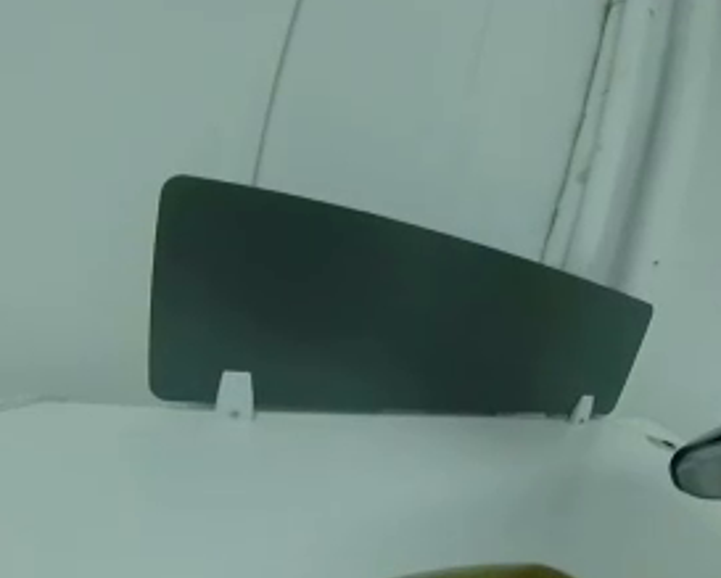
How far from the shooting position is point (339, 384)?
48.1 cm

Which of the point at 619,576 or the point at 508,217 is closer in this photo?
the point at 619,576

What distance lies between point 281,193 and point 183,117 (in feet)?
0.622

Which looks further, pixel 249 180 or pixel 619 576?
pixel 249 180

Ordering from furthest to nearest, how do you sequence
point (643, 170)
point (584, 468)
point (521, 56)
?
point (643, 170) > point (521, 56) > point (584, 468)

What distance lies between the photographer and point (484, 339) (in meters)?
0.534

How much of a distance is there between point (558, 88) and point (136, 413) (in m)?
0.815

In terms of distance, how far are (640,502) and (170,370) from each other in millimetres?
606

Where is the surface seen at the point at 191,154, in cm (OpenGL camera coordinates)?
(-20.7, 17.0, -49.0)

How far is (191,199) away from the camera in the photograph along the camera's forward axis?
38.9cm

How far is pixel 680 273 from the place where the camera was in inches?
30.57

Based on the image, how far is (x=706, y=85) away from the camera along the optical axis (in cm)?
75.1

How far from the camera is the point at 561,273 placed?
1.807 feet

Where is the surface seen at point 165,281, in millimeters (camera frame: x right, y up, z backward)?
(-196, 13, -395)

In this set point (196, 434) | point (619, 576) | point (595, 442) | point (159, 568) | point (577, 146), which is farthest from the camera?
point (577, 146)

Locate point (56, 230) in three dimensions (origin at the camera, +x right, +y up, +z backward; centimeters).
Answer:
(-36.8, 8.6, -44.7)

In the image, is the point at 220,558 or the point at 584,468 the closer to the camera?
the point at 220,558

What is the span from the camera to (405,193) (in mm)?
599

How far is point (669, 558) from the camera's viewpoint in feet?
0.936

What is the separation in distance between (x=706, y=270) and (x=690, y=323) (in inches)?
5.06

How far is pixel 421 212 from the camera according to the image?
61.3 centimetres

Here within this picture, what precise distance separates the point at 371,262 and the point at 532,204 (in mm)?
384

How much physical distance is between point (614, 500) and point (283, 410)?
1.450 feet
